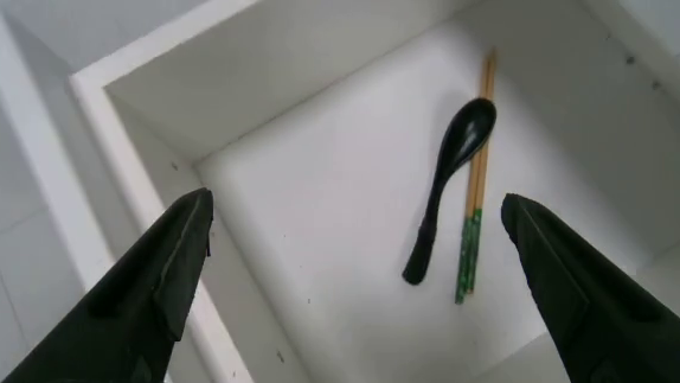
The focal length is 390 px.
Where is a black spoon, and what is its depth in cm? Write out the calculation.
Position in the image: (470, 126)
Endpoints: (403, 273), (483, 99)
Span in the image = √((483 - 403)² + (273 - 99)²) = 192 px
Real span ≈ 16.7 cm
Distance from the camera = focal length × real span / span in the image = 390 × 16.7 / 192 = 33.9 cm
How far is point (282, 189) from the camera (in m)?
0.372
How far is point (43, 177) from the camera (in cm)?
19.3
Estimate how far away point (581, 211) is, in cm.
34.8
